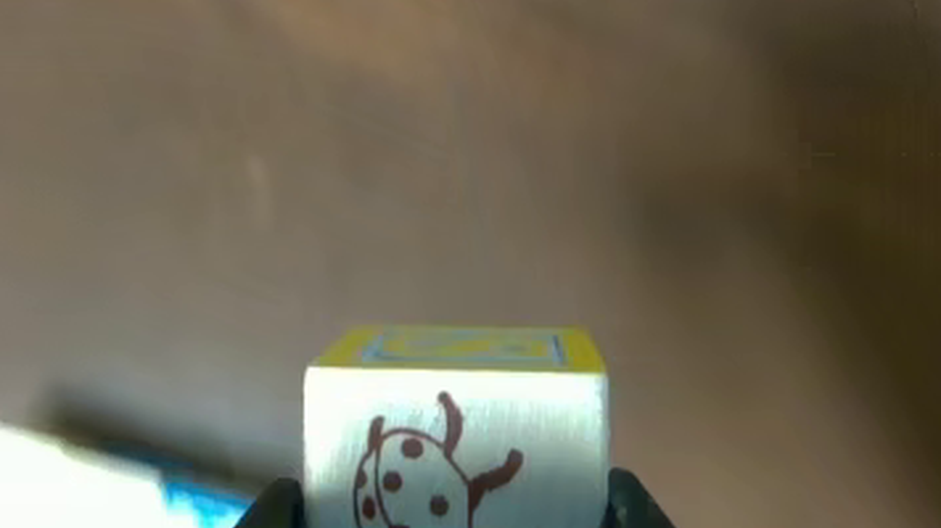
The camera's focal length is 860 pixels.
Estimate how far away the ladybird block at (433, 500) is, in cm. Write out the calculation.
Real size ≈ 3.0 cm
Opposite edges: (304, 497), (603, 505)
Size in the image = √((603 − 304)² + (505 − 497)²) = 299 px
Distance from the camera = focal length × real size ÷ size in the image = 860 × 3.0 ÷ 299 = 8.6 cm
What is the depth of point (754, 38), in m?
0.32
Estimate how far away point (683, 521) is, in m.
0.29
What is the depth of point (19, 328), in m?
0.30
